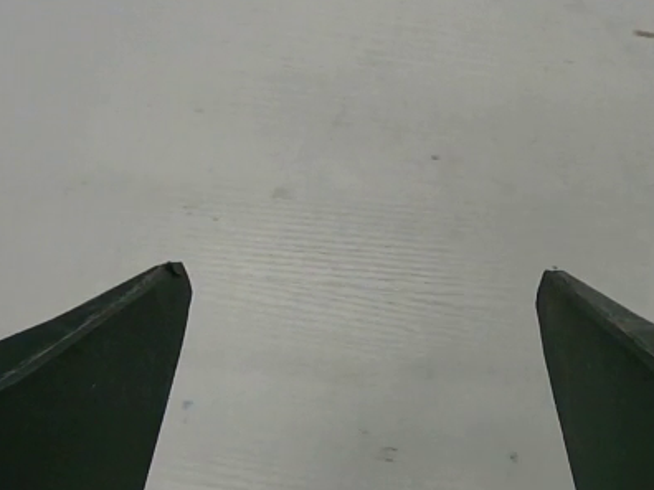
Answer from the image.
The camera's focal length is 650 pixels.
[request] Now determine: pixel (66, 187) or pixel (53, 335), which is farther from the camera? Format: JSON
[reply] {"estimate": "pixel (66, 187)"}
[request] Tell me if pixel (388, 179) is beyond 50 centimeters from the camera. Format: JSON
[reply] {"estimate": false}
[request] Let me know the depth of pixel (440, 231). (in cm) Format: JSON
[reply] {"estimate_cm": 28.8}
